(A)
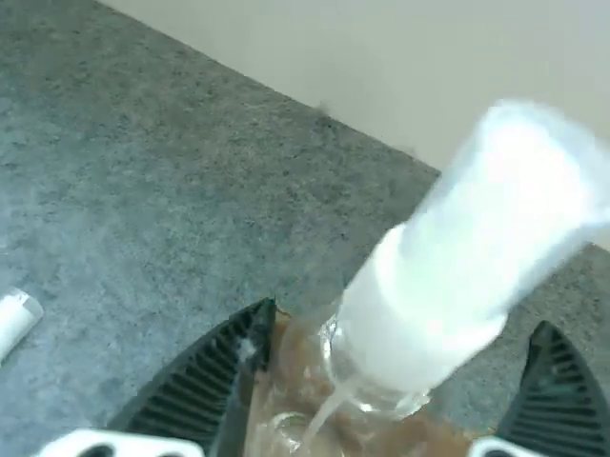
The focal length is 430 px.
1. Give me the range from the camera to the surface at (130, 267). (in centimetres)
19.9 cm
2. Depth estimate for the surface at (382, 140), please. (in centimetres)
28.2 cm
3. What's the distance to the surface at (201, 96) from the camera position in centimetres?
28.4 cm
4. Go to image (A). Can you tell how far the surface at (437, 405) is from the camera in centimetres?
17.9 cm
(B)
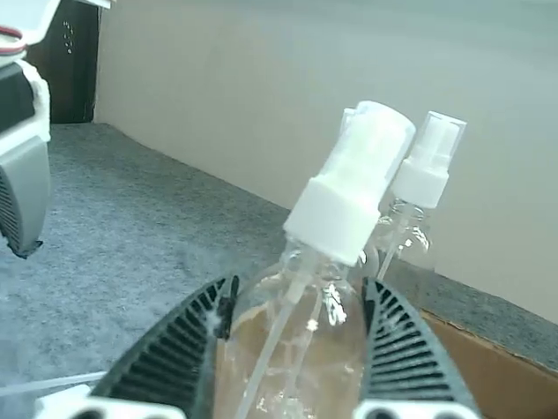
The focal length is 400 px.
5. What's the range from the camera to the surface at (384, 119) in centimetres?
10.5 cm
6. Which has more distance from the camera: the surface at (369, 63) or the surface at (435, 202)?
the surface at (369, 63)
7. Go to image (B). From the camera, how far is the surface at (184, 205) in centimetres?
40.4 cm
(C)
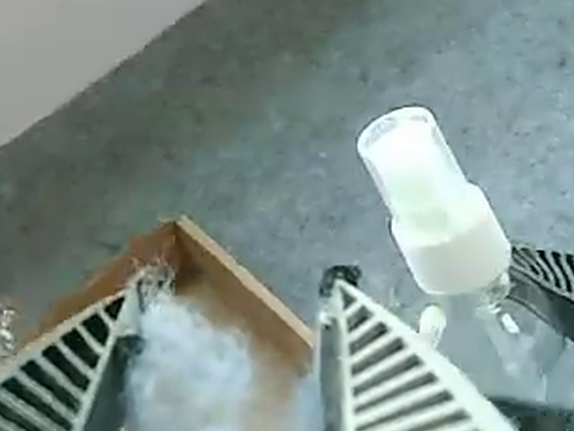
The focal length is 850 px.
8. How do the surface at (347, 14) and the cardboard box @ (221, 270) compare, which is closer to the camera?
the cardboard box @ (221, 270)
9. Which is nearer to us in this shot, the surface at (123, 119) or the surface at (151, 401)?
the surface at (151, 401)
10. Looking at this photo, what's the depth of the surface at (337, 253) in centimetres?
44.1 cm
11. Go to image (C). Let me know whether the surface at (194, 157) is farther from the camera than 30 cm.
yes
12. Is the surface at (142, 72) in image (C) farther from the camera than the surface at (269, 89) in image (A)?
yes
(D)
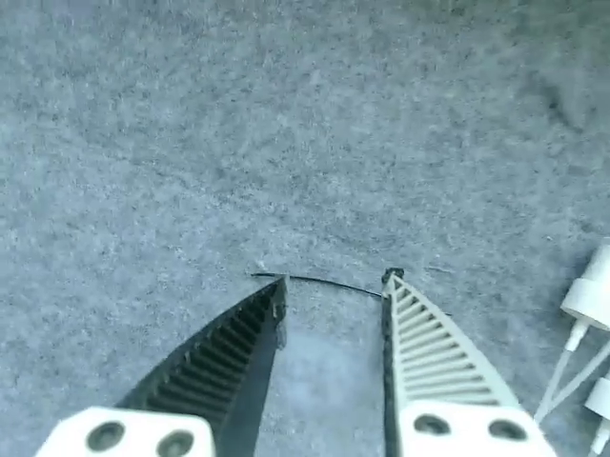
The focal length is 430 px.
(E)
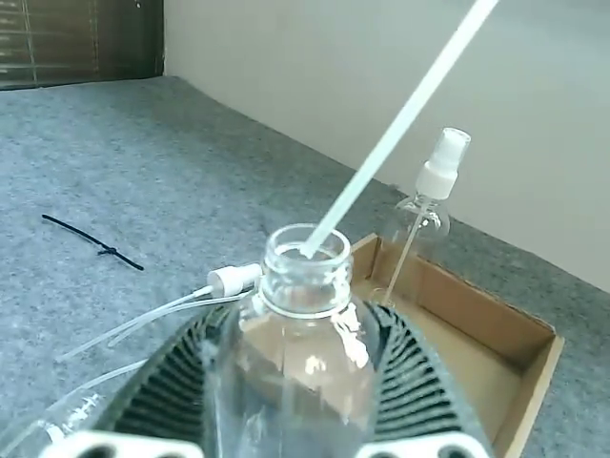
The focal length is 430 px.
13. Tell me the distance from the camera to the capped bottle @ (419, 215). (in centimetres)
28.4 cm
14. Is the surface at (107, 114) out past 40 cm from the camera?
yes
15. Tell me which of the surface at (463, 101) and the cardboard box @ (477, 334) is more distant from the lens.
the surface at (463, 101)
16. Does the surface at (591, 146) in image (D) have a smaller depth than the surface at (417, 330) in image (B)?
no
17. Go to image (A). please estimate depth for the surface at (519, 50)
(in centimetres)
21.0 cm
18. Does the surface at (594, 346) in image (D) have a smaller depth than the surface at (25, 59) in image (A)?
yes
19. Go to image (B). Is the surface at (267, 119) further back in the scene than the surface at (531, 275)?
yes
